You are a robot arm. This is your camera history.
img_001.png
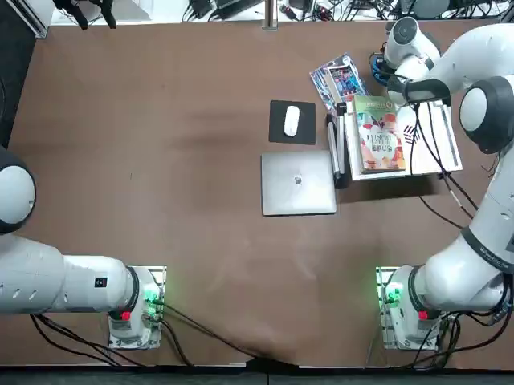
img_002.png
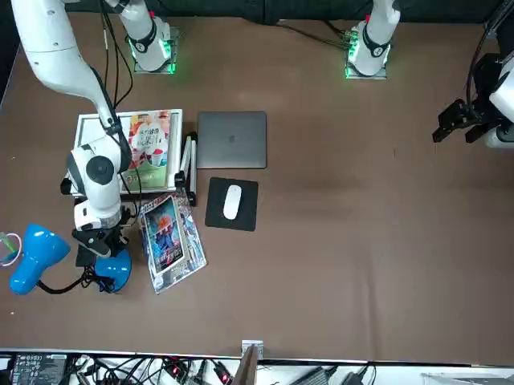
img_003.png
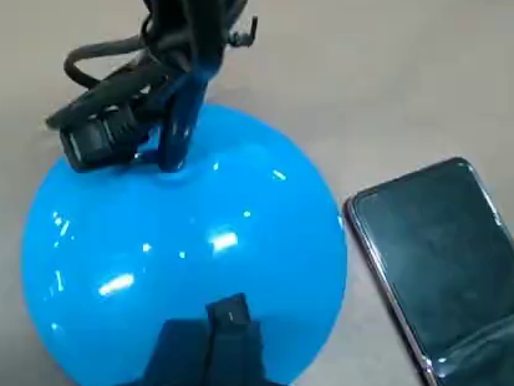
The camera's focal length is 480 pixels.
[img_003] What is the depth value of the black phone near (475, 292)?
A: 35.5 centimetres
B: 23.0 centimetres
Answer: B
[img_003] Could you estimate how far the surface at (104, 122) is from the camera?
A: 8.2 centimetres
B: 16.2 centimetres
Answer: B
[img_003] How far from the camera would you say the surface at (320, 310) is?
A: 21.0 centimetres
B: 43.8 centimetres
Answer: A
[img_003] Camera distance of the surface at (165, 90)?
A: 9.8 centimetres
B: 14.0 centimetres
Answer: B
